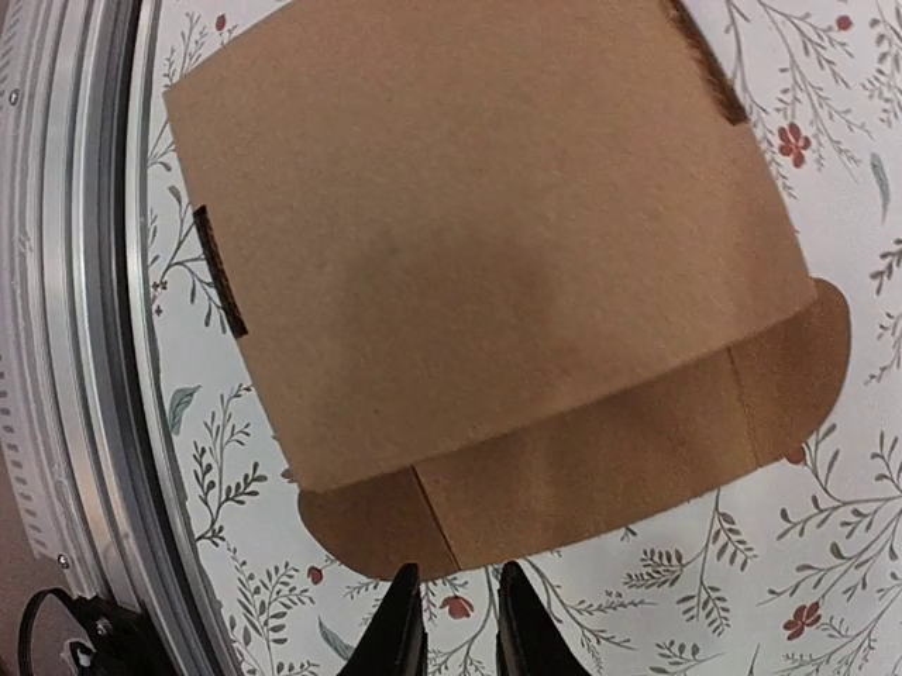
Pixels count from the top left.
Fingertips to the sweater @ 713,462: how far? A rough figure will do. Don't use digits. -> Not in the image.
